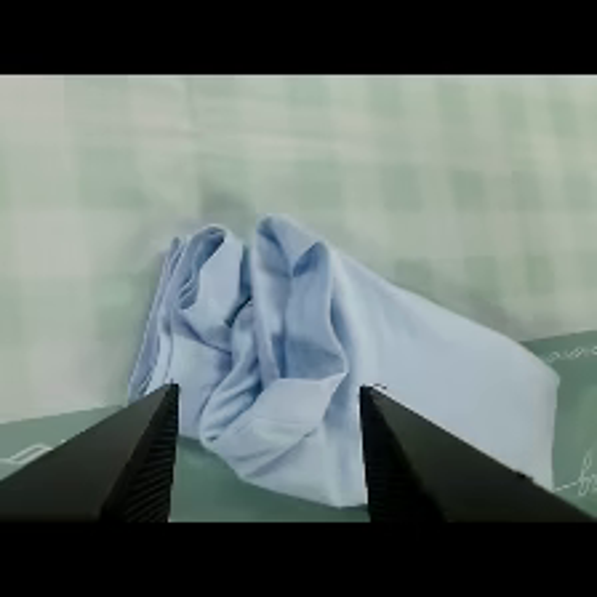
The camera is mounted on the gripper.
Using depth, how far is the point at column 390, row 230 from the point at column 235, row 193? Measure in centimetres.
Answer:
roughly 13.2 centimetres
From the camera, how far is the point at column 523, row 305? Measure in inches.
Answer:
That's 22.0 inches.
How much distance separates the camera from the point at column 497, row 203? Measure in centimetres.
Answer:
The point at column 497, row 203 sits about 55.6 centimetres away.
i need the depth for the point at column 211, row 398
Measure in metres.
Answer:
I'd estimate 0.385 metres.
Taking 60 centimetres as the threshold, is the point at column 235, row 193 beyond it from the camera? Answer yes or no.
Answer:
No.
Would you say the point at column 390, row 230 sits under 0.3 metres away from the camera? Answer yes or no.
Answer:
No.
